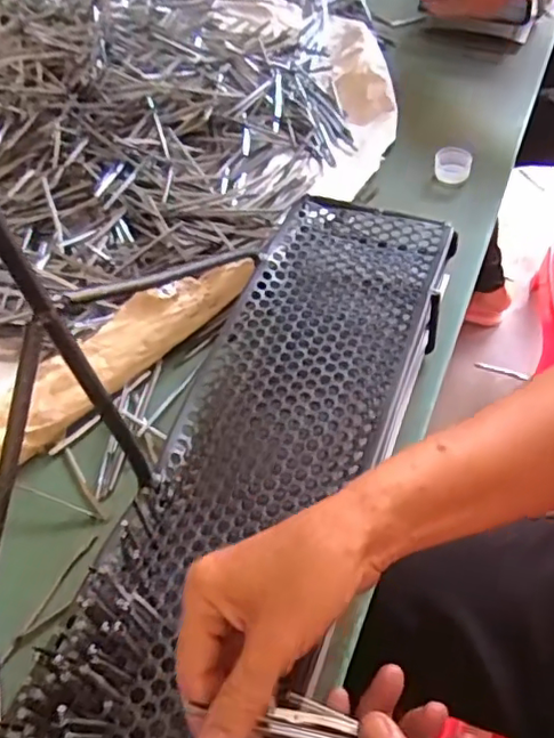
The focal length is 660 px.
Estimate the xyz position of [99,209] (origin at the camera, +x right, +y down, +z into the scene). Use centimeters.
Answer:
(-17.2, -16.3, 72.4)

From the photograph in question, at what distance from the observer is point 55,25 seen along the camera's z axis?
851 mm

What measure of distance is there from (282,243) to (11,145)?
1.306ft

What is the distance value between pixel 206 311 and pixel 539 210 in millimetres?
1320

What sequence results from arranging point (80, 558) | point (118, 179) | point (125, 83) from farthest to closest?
point (125, 83), point (118, 179), point (80, 558)

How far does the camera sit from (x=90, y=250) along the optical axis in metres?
0.696

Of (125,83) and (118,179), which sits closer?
(118,179)

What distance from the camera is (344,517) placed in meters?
0.302

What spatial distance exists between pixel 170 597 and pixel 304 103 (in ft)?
2.067

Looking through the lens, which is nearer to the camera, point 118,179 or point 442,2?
point 118,179

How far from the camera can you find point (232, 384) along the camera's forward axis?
0.484m

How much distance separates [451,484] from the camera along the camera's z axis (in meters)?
0.317

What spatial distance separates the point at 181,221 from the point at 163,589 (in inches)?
16.34

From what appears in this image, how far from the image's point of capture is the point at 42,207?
74.2 cm

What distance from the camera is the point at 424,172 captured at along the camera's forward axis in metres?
0.750

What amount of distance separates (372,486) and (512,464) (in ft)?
0.252

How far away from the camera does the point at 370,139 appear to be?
0.778 m

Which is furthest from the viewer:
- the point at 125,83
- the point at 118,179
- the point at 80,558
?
the point at 125,83

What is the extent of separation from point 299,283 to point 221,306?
94mm

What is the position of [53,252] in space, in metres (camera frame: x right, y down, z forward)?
(-0.212, -0.113, 0.701)

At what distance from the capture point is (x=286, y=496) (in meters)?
0.438

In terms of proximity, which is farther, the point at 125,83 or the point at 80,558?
the point at 125,83

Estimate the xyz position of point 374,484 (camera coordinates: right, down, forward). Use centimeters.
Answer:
(4.9, 5.6, 31.3)
